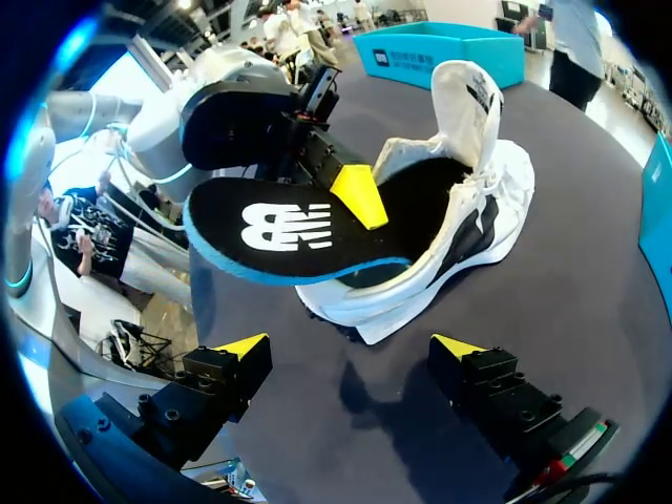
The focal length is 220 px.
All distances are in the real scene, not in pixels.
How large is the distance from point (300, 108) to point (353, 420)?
271 millimetres

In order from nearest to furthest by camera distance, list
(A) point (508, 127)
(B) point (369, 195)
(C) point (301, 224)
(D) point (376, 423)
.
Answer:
(C) point (301, 224) < (B) point (369, 195) < (D) point (376, 423) < (A) point (508, 127)

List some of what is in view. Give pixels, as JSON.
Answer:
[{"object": "black blue-edged insole", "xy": [284, 235]}]

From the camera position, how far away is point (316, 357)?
214 mm

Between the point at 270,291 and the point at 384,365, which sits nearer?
the point at 384,365

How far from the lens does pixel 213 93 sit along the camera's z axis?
0.089 m

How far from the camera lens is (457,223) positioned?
12.5 cm

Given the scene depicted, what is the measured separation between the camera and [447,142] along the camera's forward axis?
0.475ft

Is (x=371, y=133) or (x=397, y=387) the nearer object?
(x=397, y=387)

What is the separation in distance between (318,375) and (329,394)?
0.023 m

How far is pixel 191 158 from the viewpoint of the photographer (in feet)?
0.363

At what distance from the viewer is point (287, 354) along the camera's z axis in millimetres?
225

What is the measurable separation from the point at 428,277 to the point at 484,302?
0.294 feet

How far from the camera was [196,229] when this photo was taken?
0.208ft

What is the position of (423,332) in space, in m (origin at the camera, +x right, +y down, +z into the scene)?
(0.068, 0.070, 0.191)

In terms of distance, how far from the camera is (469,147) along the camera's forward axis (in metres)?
0.137

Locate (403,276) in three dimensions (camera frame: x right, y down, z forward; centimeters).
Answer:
(3.3, 1.2, 13.5)

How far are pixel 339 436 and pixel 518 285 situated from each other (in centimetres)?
23.5
